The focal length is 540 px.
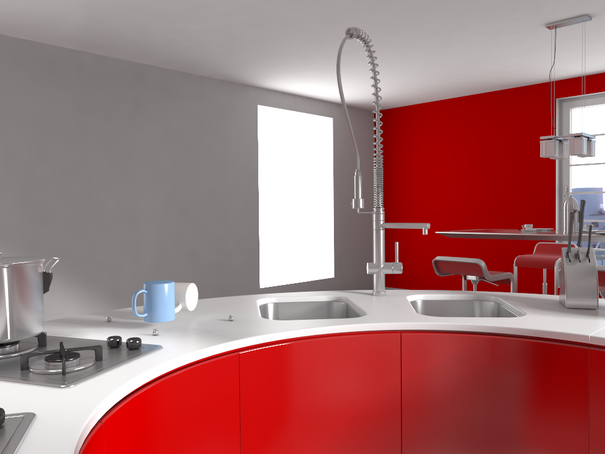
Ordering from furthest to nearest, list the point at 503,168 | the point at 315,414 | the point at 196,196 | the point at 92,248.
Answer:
the point at 503,168, the point at 196,196, the point at 92,248, the point at 315,414

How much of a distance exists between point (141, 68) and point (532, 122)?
14.1 ft

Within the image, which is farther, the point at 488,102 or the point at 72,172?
the point at 488,102

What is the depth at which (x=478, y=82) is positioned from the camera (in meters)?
6.02

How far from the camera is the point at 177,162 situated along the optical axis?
5.43 meters

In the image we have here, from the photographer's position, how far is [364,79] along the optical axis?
5831mm

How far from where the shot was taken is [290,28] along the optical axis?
421cm

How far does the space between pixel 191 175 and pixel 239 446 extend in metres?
4.50

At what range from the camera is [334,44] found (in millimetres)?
4620

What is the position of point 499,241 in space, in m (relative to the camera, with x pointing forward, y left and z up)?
(6.50, -2.36, -0.18)

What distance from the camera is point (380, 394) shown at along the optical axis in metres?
1.46

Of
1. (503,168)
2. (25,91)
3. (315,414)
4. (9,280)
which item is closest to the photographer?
(9,280)

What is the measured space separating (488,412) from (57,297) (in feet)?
13.4

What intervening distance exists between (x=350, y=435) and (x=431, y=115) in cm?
620

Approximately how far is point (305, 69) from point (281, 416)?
453 centimetres

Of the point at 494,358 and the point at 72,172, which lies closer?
the point at 494,358

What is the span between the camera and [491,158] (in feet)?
21.5

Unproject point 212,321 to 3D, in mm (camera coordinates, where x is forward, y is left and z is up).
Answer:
(1505, 251, -262)

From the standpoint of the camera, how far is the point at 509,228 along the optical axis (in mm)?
6410

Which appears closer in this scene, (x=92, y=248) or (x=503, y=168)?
(x=92, y=248)

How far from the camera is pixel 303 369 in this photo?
4.58ft

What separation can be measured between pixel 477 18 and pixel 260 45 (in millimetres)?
1763

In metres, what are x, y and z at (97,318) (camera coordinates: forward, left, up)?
(1.57, 0.59, -0.26)
